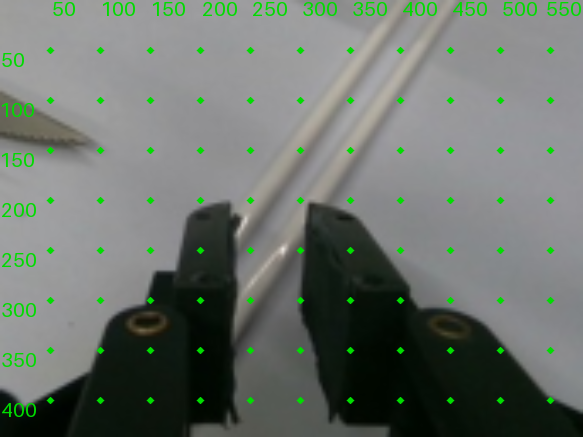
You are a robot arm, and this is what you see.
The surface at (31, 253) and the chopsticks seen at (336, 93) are 100 mm apart.
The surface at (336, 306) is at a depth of 80 mm.
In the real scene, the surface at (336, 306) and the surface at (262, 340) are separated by 51 mm, point to point.
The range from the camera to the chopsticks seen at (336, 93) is 155 mm.
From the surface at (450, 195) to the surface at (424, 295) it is 30 mm.
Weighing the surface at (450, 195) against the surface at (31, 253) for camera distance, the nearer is the surface at (31, 253).
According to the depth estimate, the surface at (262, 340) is 126 mm from the camera.
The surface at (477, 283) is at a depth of 139 mm.
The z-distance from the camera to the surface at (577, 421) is 65 mm.
